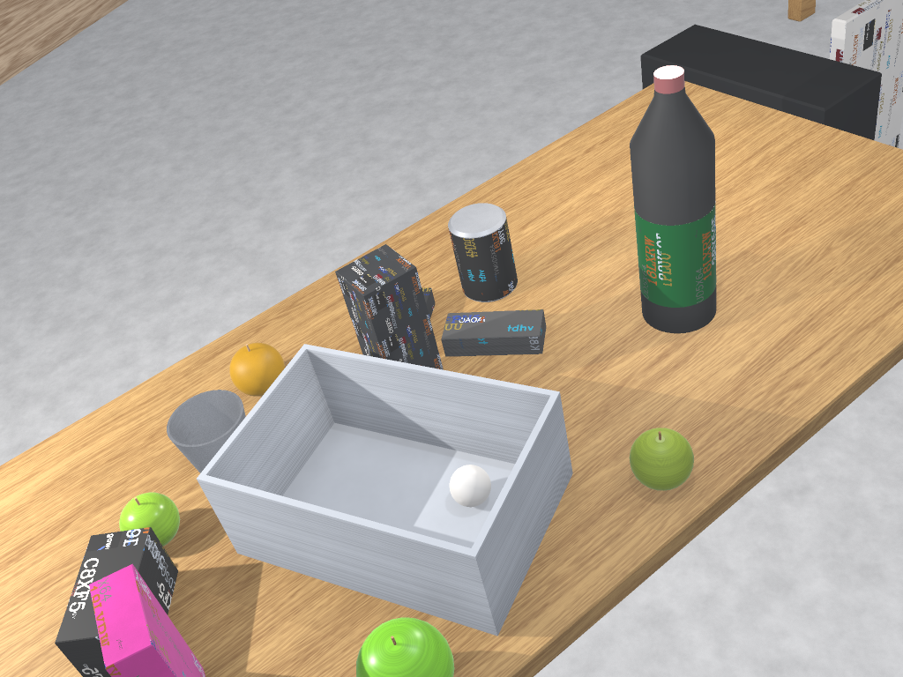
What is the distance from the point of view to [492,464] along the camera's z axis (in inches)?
39.72

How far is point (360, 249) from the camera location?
8.582 feet

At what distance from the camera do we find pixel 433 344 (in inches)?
41.88

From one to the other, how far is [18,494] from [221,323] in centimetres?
137.6

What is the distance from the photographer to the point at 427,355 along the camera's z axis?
1067mm

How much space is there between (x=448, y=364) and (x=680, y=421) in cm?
29.1

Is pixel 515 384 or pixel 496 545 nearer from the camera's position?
pixel 496 545

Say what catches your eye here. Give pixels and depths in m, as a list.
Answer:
- box [494,333]: 1.129 m
- ball [470,486]: 0.942 m

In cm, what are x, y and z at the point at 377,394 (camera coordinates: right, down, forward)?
(-8.0, 6.1, 102.7)

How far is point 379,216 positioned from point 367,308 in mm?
1772

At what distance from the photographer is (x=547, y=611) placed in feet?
2.84

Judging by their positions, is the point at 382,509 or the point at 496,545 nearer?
the point at 496,545

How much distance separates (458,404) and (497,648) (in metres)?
0.25

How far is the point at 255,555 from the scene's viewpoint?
0.97 metres

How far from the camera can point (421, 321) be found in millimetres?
1037

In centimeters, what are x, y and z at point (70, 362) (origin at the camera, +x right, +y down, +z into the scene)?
(-99.9, 6.4, 246.8)

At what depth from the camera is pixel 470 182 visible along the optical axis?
9.090ft

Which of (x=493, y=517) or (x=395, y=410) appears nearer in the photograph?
(x=493, y=517)
